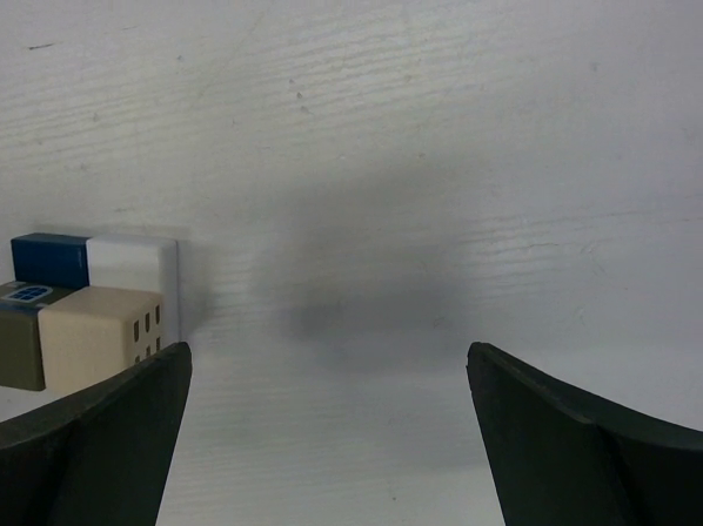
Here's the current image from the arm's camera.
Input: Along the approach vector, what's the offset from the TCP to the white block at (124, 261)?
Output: Roughly 0.036 m.
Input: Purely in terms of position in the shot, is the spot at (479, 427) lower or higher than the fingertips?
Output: Lower.
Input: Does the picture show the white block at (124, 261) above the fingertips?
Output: Yes.
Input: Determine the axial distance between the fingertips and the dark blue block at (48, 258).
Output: Roughly 0.037 m.
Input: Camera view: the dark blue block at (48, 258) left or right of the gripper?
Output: Left.
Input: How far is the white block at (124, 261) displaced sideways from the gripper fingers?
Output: Left 0.078 m.
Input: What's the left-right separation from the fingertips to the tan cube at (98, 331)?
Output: Left 0.076 m.
